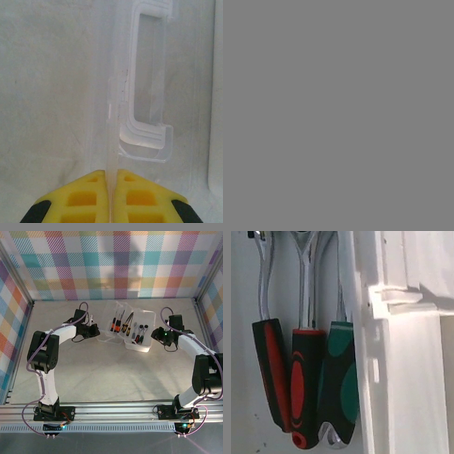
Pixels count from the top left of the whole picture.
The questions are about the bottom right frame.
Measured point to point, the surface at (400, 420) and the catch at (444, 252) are 6.9 cm apart.
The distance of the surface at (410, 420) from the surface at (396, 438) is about 1.2 cm.
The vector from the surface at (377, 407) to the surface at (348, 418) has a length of 7.7 cm.
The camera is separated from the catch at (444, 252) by 14.5 cm.
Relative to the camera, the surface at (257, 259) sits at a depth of 23.5 cm.
